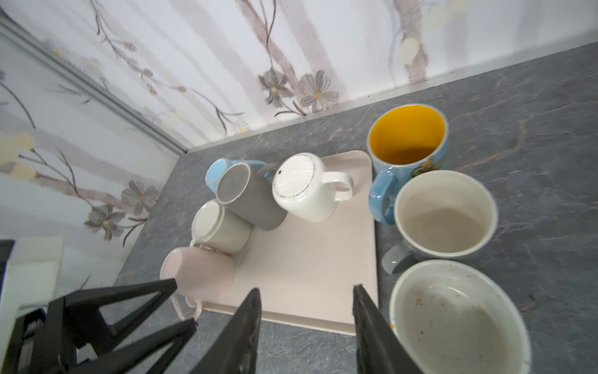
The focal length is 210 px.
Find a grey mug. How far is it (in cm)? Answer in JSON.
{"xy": [244, 191], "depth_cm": 33.0}
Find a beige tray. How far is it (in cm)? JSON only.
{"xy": [306, 261], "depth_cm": 34.8}
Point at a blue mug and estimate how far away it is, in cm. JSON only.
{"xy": [223, 164], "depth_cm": 41.2}
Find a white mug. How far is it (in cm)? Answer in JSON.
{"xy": [445, 205], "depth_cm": 23.4}
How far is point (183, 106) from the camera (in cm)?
63.9
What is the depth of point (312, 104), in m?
0.546
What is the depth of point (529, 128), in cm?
28.7
